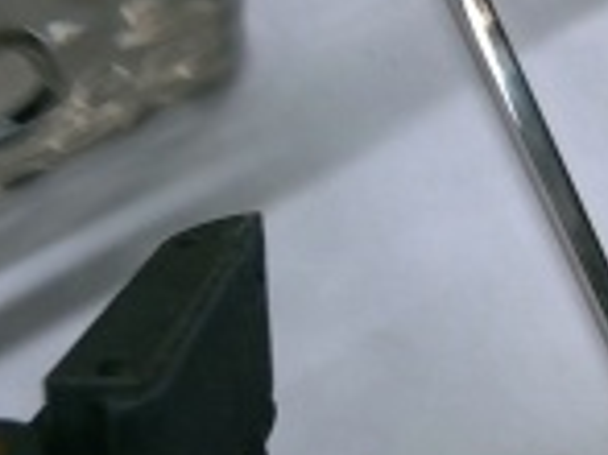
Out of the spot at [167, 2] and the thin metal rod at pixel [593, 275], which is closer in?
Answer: When the spot at [167, 2] and the thin metal rod at pixel [593, 275] are compared by distance to the camera, the closer is the spot at [167, 2].
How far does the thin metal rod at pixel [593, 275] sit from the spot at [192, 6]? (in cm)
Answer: The spot at [192, 6] and the thin metal rod at pixel [593, 275] sit about 9.1 cm from each other.
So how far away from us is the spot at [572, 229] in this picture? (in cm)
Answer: Measured from the camera, the spot at [572, 229] is 17.1 cm away.
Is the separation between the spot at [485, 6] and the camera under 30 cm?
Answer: Yes
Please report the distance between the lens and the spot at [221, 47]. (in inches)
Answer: From the lens, the spot at [221, 47] is about 6.0 in away.
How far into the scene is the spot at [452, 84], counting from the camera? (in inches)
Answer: From the viewpoint of this photo, the spot at [452, 84] is 6.9 in away.
